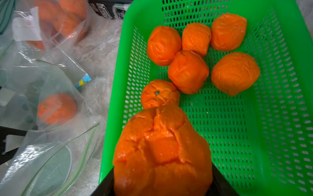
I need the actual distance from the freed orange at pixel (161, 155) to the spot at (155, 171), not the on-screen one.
about 8 millimetres

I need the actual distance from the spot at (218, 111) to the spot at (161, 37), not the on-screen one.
about 169 millimetres

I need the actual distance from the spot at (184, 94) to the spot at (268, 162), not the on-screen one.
about 167 millimetres

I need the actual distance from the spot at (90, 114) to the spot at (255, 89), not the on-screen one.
about 346 millimetres

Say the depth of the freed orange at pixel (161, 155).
about 70 millimetres

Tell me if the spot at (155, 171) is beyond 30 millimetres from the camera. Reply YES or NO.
YES

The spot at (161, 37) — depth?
about 218 millimetres

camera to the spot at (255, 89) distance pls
about 202 millimetres

